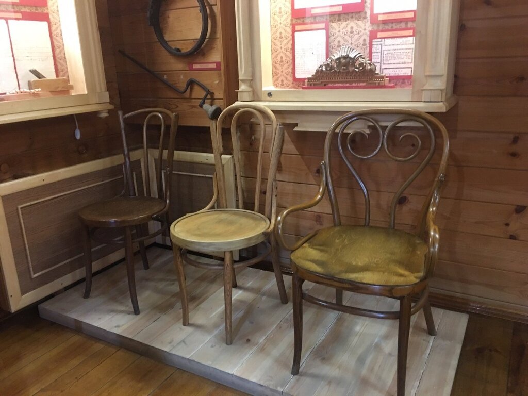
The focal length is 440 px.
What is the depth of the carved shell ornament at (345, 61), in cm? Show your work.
Endpoints: (316, 69), (376, 67)
True size ~ 25.1 cm
Size in pixels = sqrt((376 - 316)**2 + (69 - 67)**2) = 60 px
Depth = focal length * true size / size in pixels = 440 * 25.1 / 60 = 184.1 cm
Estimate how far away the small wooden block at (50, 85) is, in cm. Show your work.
Endpoints: (28, 87), (72, 85)
True size ~ 20.3 cm
Size in pixels = sqrt((72 - 28)**2 + (87 - 85)**2) = 44 px
Depth = focal length * true size / size in pixels = 440 * 20.3 / 44 = 203.0 cm
